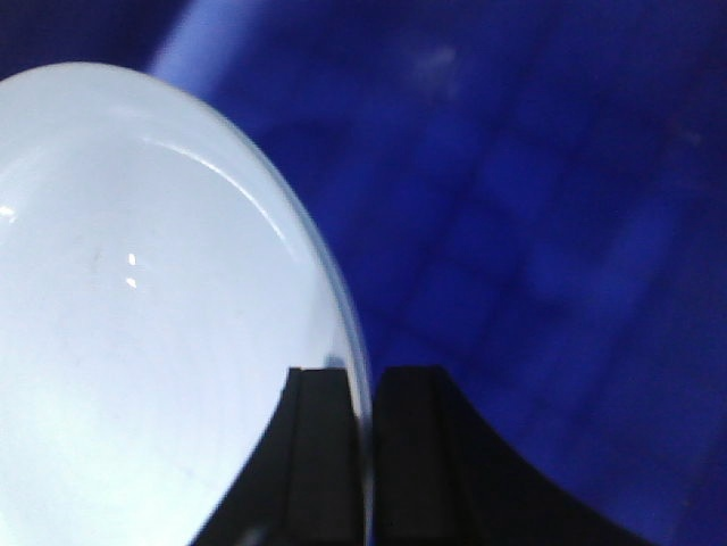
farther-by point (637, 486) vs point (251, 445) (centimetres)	7
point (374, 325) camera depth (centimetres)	23
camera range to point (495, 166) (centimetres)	24
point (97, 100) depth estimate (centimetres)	14
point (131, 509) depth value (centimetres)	15
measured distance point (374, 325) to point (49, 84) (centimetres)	14
